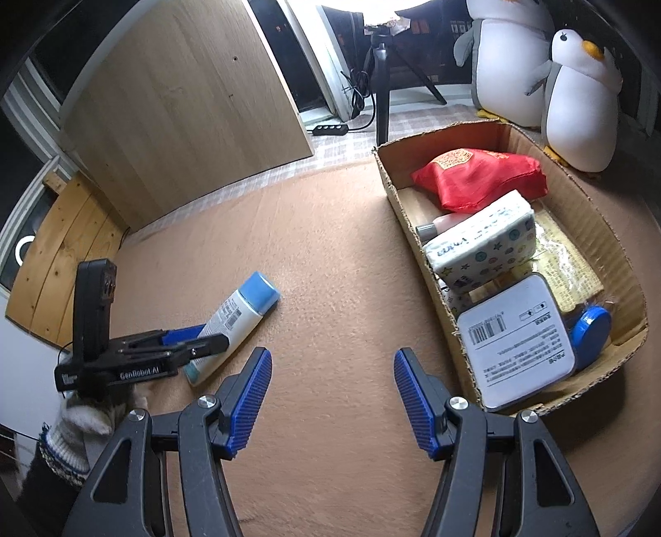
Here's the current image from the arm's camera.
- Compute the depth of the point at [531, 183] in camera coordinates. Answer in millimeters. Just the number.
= 156
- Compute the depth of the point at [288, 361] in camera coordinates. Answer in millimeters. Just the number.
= 227
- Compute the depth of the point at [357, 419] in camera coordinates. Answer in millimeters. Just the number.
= 183
